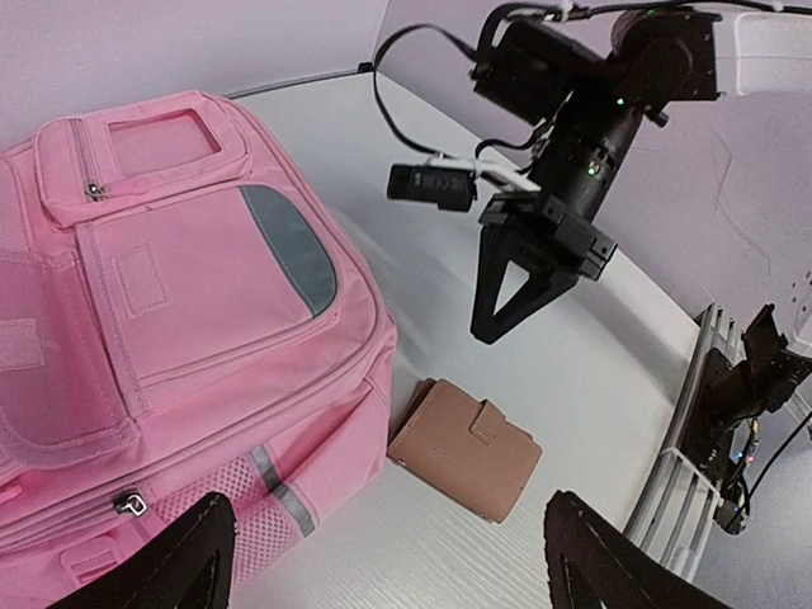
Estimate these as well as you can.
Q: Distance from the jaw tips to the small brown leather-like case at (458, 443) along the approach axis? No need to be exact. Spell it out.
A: Seventeen centimetres.
